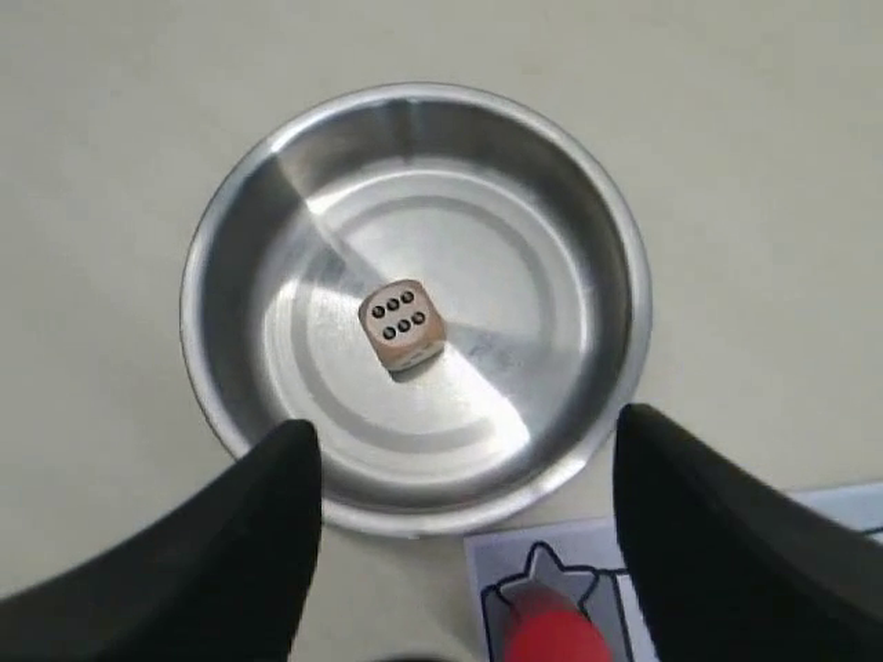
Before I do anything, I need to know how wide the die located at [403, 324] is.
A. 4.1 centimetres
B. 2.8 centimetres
B.
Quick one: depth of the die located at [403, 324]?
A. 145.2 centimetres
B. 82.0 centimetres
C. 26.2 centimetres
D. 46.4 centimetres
C.
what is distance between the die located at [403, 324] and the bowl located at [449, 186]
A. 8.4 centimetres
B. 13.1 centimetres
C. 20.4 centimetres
A.
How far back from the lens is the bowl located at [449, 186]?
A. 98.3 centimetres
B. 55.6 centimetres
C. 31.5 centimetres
C.
